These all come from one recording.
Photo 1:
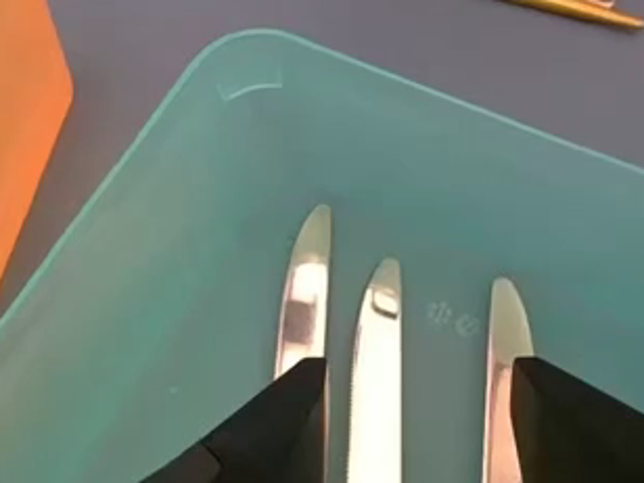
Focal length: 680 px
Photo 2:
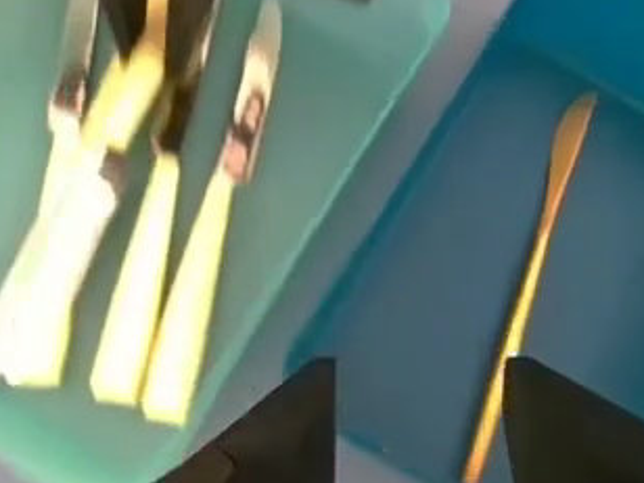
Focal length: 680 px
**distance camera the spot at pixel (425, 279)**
0.326 m.

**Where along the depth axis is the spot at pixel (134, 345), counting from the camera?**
0.292 m.

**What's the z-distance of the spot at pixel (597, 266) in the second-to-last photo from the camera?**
0.194 m.

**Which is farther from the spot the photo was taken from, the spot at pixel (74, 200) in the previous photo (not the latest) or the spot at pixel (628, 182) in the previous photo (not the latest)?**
The spot at pixel (74, 200) in the previous photo (not the latest).

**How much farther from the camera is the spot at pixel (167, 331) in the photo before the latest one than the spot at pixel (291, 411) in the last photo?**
0.130 m.

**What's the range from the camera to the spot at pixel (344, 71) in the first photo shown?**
0.182 m.

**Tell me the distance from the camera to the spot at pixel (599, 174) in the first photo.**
0.165 m.

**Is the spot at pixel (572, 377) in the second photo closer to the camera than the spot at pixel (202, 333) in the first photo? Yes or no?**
No.

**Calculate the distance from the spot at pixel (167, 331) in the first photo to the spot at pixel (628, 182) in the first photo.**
0.140 m.

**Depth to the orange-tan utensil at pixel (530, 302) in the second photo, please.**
0.326 m.

